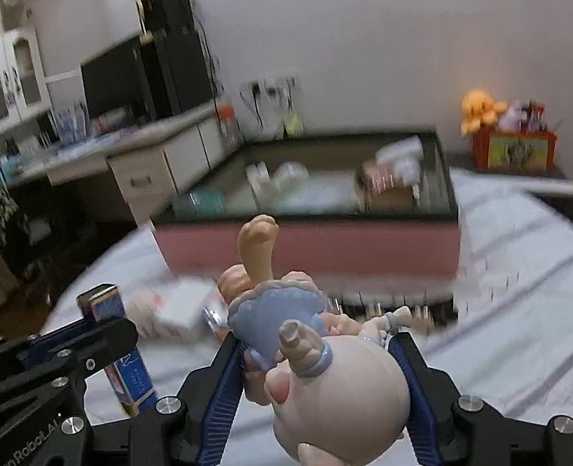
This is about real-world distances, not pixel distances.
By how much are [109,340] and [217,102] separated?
148.4 cm

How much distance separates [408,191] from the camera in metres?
0.30

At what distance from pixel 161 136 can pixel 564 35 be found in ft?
5.31

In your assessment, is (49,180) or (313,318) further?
(49,180)

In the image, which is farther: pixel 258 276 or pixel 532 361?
pixel 532 361

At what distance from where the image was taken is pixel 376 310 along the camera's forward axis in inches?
8.59

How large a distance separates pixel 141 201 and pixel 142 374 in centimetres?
123.9

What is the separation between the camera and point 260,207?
360 mm

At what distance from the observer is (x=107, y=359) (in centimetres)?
12.6

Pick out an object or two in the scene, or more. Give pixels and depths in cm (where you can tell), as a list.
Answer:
- blue dress [277, 317]
- blue box [132, 377]: 15.1 cm

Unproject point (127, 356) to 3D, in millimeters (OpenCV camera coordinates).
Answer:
(-81, 60, 149)

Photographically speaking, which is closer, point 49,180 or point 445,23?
point 445,23

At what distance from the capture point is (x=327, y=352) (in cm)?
7.9

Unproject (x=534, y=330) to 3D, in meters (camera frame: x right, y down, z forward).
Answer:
(0.161, 0.062, 0.171)

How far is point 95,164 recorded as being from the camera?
123.8 centimetres

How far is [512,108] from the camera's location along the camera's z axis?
984 millimetres

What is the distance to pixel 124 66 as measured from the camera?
1.38m

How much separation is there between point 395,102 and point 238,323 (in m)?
1.38
